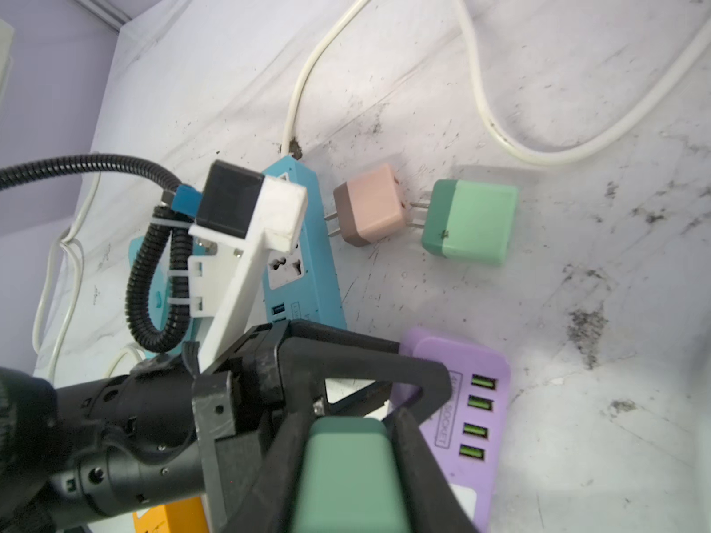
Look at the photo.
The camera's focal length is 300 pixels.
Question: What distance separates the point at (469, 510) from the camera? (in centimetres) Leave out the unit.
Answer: 14.6

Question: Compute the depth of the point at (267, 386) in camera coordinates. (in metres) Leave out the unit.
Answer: 0.118

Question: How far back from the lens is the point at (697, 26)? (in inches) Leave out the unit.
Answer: 6.1

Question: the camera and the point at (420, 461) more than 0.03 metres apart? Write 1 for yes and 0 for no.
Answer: 1

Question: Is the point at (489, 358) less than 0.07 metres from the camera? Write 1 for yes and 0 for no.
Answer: 0

